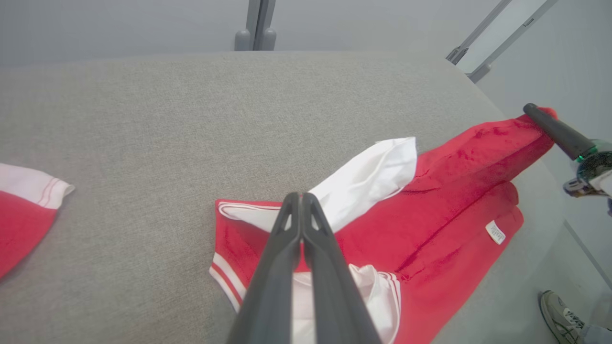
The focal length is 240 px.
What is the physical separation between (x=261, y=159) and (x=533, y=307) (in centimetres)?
99.4

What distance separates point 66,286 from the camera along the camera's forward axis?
0.518 ft

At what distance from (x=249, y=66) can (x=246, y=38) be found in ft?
1.09

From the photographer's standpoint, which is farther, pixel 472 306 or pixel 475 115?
pixel 475 115

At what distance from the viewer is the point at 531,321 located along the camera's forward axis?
0.67 m

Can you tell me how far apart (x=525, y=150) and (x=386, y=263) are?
227mm

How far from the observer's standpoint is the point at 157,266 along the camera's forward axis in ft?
0.59

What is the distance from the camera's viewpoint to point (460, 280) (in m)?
0.26

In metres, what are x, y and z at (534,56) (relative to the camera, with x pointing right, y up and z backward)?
(0.922, 0.445, -0.893)

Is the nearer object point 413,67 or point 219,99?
point 219,99

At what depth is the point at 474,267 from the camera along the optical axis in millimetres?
276

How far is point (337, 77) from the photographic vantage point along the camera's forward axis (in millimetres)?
390

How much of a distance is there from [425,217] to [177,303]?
0.879ft

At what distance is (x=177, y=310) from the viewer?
173mm

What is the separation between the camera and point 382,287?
208 mm

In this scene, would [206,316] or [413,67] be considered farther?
[413,67]

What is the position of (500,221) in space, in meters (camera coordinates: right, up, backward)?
(0.281, -0.077, -0.330)
